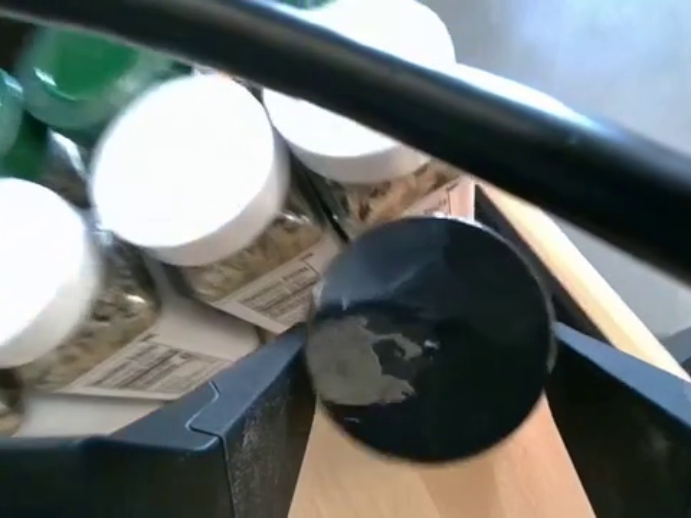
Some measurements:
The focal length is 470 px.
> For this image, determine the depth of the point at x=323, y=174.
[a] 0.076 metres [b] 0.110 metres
[b] 0.110 metres
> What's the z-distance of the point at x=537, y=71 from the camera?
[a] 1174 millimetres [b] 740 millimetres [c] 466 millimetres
[a] 1174 millimetres
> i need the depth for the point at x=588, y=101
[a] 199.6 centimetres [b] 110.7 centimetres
[b] 110.7 centimetres
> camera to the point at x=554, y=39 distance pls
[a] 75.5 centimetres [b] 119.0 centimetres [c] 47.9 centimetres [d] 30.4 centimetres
[b] 119.0 centimetres
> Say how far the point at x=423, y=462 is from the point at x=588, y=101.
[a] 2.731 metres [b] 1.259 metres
[b] 1.259 metres
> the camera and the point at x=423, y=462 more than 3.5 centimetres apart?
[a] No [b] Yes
[b] Yes
